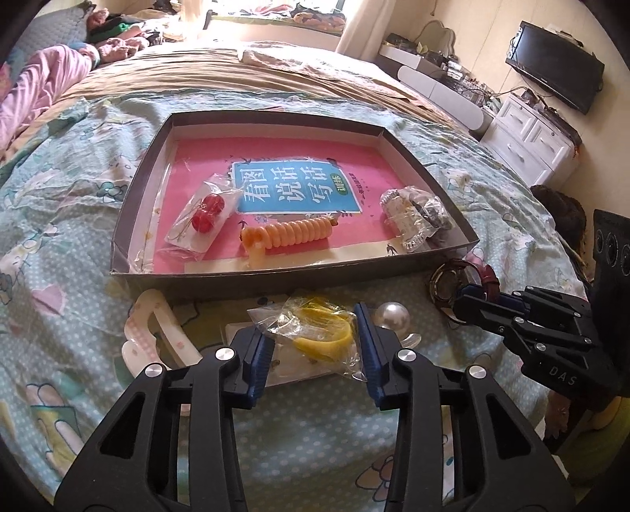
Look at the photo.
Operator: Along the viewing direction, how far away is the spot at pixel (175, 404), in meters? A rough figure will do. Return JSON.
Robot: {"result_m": 0.06}
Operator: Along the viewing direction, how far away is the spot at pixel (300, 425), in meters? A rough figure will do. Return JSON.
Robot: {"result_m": 0.11}
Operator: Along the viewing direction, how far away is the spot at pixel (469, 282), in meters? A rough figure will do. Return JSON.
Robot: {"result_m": 0.17}
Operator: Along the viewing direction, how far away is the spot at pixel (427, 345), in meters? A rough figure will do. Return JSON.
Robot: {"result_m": 0.16}
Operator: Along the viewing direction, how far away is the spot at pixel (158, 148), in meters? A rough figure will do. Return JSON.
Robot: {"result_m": 0.19}
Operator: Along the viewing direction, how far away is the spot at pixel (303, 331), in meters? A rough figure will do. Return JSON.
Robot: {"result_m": 0.10}
